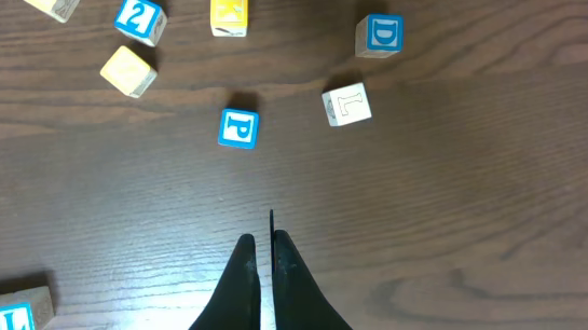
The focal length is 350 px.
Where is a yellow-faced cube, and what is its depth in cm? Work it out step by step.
Location: (229, 0)
Endpoints: (210, 13), (247, 13)
Size in the image = 247 − 210 = 37 px
True size ≈ 3.0 cm
Distance from the camera = focal length × true size / size in the image = 350 × 3.0 / 37 = 28.4 cm
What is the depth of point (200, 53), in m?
0.317
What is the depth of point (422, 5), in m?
0.331
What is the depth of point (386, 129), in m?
0.329
